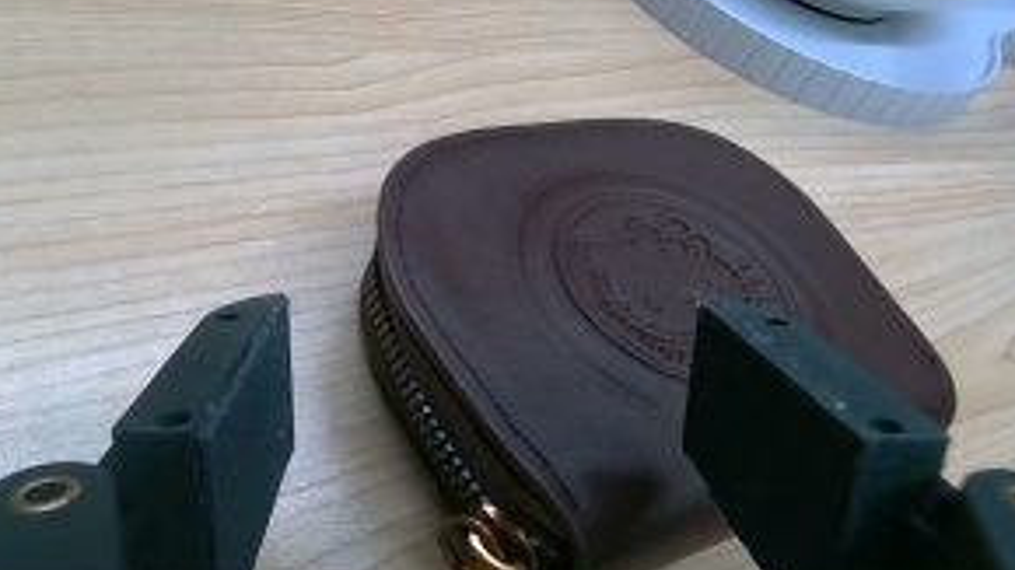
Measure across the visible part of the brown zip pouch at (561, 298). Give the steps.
Physical size ≈ 7.6 cm
Edge pixels: (444, 141), (704, 488)
Apparent size = √((704 - 444)² + (488 - 141)²) = 434 px
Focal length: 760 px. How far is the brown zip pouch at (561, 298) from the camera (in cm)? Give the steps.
Distance from the camera = focal length · physical size / apparent size = 760 · 7.6 / 434 = 13.3 cm
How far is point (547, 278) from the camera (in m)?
0.13
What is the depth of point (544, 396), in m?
0.12
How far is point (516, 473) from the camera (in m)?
0.11
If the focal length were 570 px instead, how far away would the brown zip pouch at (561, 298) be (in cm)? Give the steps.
Distance from the camera = focal length · physical size / apparent size = 570 · 7.6 / 434 = 10.0 cm
